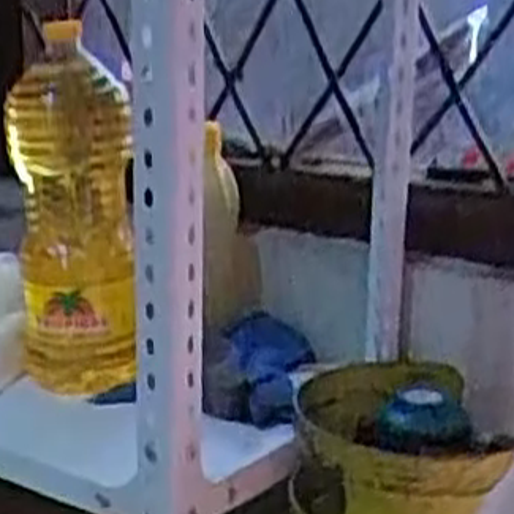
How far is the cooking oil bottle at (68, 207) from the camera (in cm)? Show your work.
Opposite edges: (64, 20), (76, 395)
Actual size ≈ 30.2 cm
Size in pixels = √((76 - 64)² + (395 - 20)²) = 375 px
Focal length ≈ 1170 px
Distance from the camera = focal length × actual size / size in pixels = 1170 × 30.2 / 375 = 94.2 cm
